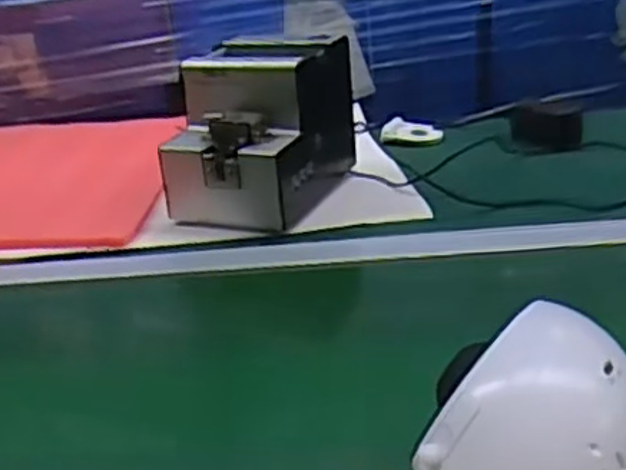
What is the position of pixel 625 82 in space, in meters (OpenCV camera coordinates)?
(0.421, -0.206, 1.199)

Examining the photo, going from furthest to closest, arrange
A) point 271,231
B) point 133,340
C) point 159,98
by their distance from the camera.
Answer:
point 133,340 → point 159,98 → point 271,231

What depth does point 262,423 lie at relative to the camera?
138.0 centimetres

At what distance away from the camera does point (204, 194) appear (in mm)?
811

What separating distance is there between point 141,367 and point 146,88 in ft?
1.52

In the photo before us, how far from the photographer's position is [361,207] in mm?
887

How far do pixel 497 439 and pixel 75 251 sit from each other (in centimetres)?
53.8

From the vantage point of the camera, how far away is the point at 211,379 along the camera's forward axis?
1.38 meters

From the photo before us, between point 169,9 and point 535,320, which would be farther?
point 169,9

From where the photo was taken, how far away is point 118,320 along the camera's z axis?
4.466 ft

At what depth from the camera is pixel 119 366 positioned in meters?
1.36

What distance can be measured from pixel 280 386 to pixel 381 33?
1.839ft

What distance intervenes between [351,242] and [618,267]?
0.63 metres

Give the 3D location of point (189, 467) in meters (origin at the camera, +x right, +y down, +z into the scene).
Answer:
(-0.197, 0.372, 1.388)

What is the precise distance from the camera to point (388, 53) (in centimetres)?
116.5

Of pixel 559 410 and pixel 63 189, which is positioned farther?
pixel 63 189

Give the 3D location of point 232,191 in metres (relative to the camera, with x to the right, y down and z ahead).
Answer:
(-0.073, -0.040, 0.797)

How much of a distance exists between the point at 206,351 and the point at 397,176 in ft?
1.90

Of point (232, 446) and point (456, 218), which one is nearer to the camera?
point (456, 218)

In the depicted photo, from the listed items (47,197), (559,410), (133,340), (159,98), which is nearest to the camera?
(559,410)

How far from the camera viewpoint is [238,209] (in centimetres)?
80.1

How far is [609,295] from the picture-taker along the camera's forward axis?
4.289ft

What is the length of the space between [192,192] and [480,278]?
1.979ft
